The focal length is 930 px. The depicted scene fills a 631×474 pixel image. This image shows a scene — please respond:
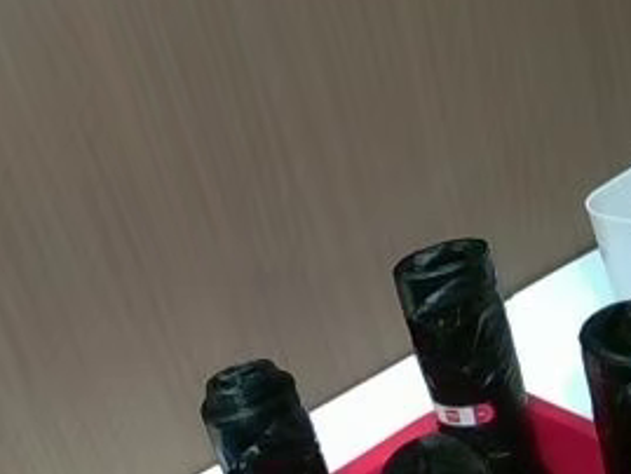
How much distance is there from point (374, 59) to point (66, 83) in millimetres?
213

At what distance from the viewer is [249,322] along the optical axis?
24.54 inches

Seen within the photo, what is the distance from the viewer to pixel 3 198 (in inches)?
20.64

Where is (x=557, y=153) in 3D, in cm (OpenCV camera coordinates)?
(18.7, -6.5, 73.3)

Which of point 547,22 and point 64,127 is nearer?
point 64,127

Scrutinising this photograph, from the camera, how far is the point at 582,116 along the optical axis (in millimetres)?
739

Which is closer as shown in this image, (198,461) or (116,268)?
(116,268)

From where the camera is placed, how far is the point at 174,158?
57.3 centimetres

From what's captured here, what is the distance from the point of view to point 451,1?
2.143ft

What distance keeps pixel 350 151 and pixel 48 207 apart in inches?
8.30

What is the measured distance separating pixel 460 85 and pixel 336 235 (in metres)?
0.144

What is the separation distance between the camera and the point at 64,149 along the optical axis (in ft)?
1.759

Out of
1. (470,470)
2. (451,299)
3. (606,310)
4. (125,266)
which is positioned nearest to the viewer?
(470,470)

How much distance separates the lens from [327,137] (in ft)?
2.052

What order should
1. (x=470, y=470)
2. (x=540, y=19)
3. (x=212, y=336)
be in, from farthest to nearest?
(x=540, y=19), (x=212, y=336), (x=470, y=470)

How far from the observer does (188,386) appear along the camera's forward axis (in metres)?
0.610

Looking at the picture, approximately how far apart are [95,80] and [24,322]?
0.150 meters

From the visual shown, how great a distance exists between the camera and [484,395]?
17.27 inches

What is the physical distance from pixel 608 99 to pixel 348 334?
0.288 m

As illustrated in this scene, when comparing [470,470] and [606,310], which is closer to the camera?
[470,470]

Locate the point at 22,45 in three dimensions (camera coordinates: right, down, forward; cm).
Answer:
(-16.6, -10.8, 51.2)

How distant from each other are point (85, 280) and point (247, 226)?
0.112 m

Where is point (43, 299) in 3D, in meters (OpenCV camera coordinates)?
(-0.164, 0.037, 0.547)
